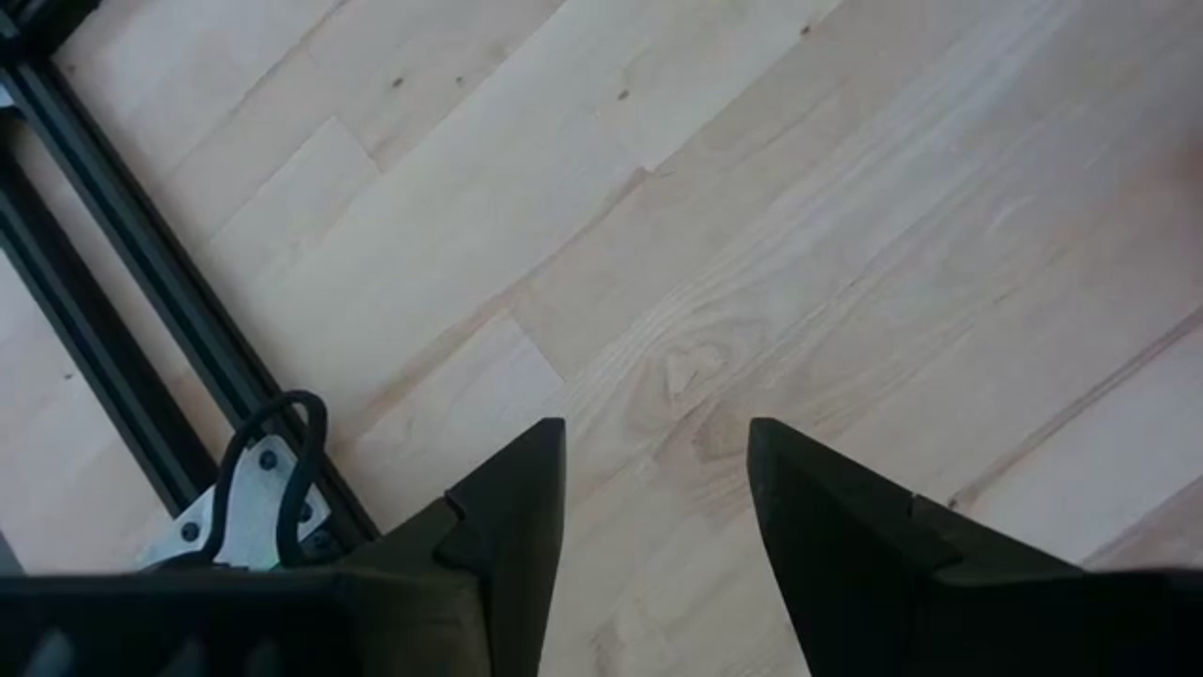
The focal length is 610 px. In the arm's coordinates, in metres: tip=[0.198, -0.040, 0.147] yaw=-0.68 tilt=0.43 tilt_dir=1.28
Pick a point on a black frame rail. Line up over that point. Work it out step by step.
Black frame rail: at (51, 94)
Spot straight below the gripper: (694, 404)
Error right in the image ≈ -0.347 m
Error up in the image ≈ 0.167 m
Image right, in the arm's axes = (cos(yaw), sin(yaw)) = (cos(-0.68), sin(-0.68)) = (0.778, -0.629)
Image up, in the arm's axes = (-sin(yaw), cos(yaw)) = (0.629, 0.778)
Move = error right · image right + error up · image up = -0.347 · (0.778, -0.629) + 0.167 · (0.629, 0.778) = (-0.165, 0.348) m
New position = tip + move = (0.198, -0.040) + (-0.165, 0.348) = (0.033, 0.308) m
Length of the move = √((-0.165)² + 0.348²) = 0.385 m
Lined up to begin with (within 0.02 m)? 0.385 ≥ 0.02, so no
